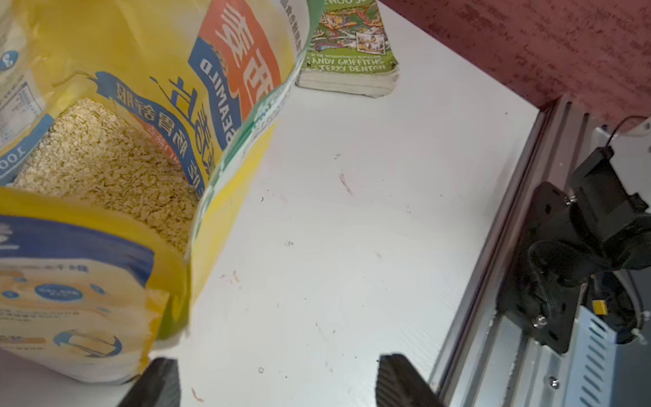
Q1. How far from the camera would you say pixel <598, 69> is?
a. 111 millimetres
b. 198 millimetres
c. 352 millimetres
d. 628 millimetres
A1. d

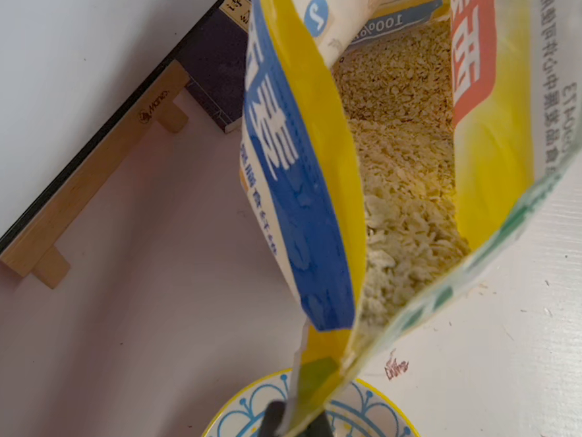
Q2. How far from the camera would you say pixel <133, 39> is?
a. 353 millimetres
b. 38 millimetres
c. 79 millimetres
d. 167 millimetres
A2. a

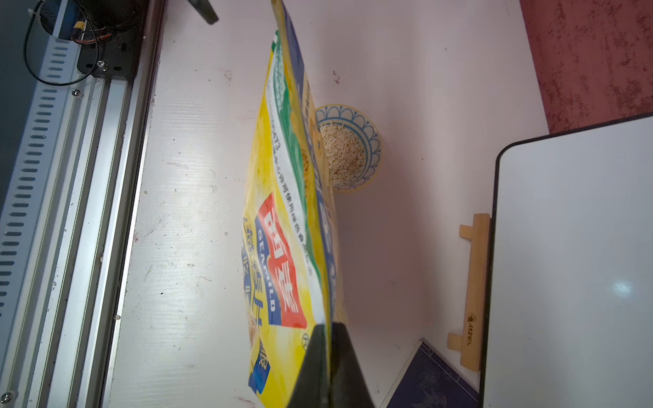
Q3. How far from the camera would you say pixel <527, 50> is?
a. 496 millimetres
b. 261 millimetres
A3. a

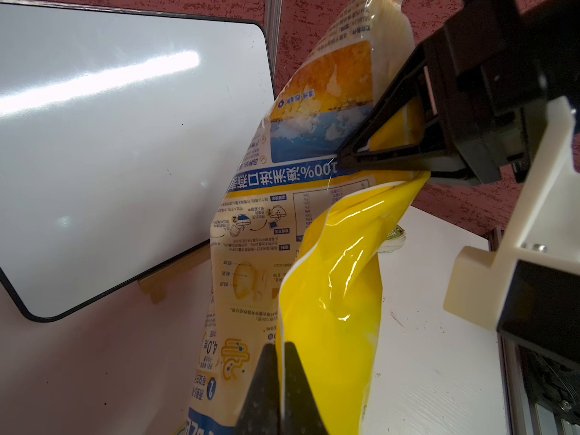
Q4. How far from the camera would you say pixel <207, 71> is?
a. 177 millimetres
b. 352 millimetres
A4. b

